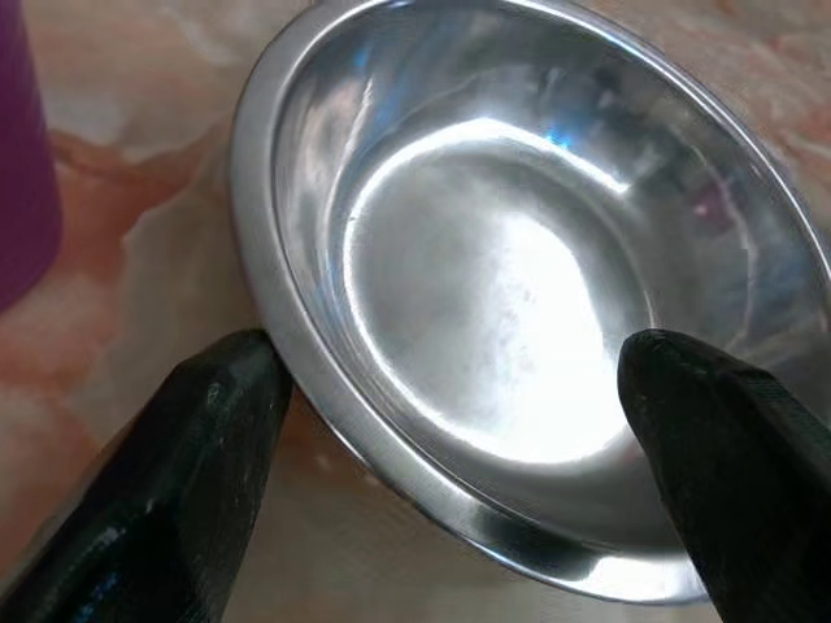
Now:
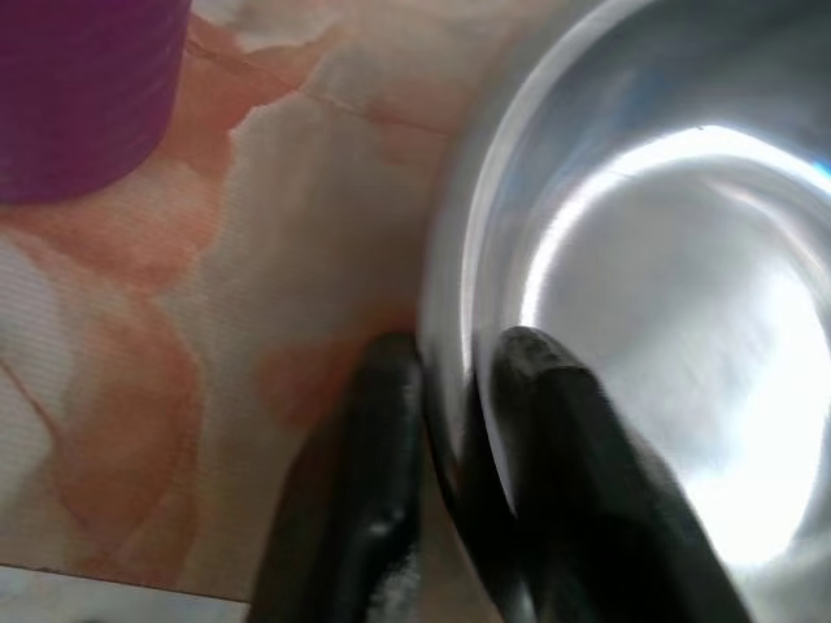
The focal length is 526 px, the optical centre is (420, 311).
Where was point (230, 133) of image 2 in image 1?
[123, 238]
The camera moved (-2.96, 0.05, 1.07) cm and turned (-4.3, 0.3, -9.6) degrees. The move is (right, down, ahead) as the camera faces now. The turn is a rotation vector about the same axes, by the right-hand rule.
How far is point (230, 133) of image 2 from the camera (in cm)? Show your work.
In image 1: (123, 238)
Lens distortion: small
Corrected for the turn = (123, 238) rotated by (4.3, -0.3, 9.6) degrees = (134, 147)
Disparity in x = 134 - 230 = -96 px
Pixels from centre = 134 - 420 = -286 px
Depth = (focal length · move right - pixels from centre · move ahead) / disparity = (526 · (-2.96) - (-286) · 1.07) / (-96) = (-1556.96 - (-306.02)) / (-96) = -1250.94 / (-96) = 13.0 cm
